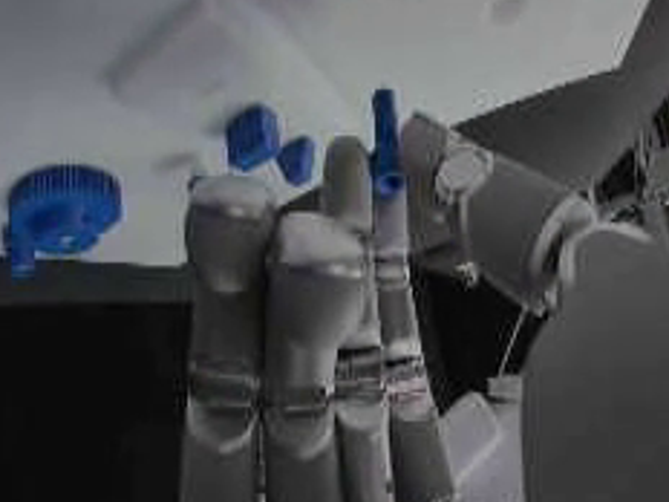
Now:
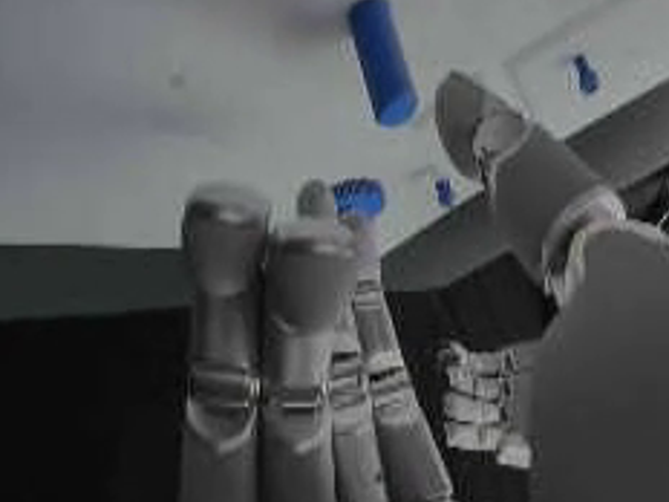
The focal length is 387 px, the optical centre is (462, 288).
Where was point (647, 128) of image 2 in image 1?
[543, 148]
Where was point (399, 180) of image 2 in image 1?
[146, 173]
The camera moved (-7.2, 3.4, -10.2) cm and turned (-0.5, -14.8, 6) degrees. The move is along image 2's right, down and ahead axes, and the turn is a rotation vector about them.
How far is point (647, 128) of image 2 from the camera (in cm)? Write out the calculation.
Match in image 1: (543, 148)
Lens distortion: too large to triangulate
Depth ≈ 44.1 cm
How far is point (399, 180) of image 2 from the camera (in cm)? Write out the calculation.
Match in image 1: (146, 173)
Lens distortion: too large to triangulate
Depth ≈ 29.6 cm
